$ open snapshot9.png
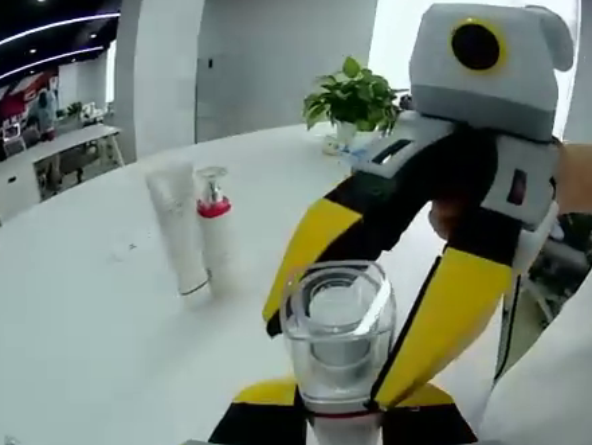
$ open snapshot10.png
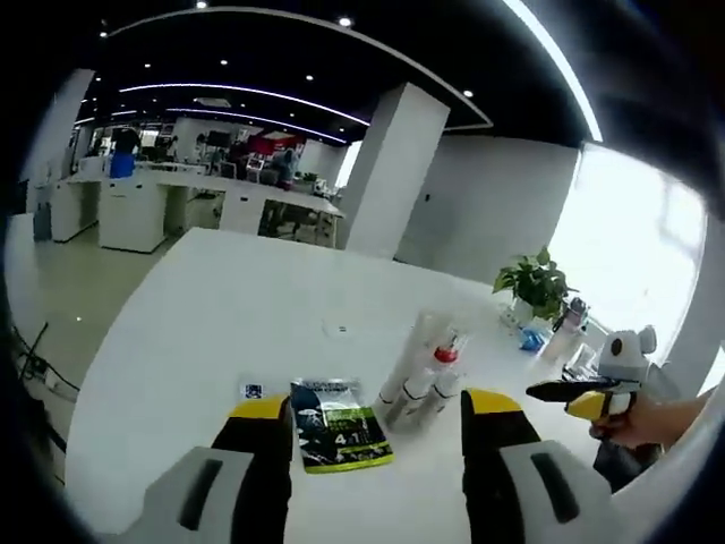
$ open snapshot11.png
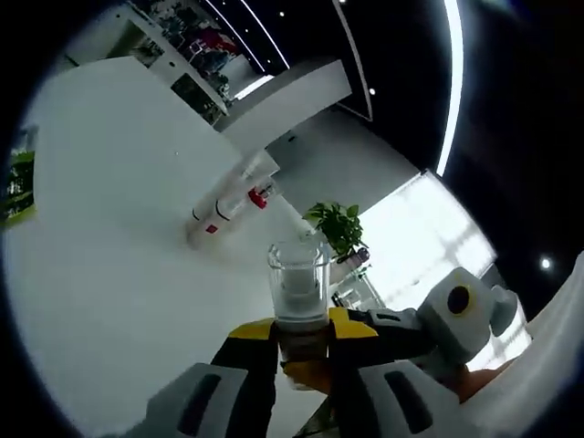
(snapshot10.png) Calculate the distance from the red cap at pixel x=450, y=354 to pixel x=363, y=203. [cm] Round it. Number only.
247
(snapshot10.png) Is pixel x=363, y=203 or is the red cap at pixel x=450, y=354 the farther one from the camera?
pixel x=363, y=203
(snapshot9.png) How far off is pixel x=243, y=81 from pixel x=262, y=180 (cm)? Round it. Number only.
269
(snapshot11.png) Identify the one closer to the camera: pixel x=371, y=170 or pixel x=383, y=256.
pixel x=383, y=256
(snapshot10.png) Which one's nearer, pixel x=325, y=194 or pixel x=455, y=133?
pixel x=455, y=133
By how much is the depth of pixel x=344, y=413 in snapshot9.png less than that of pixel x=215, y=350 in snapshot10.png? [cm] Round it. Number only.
25
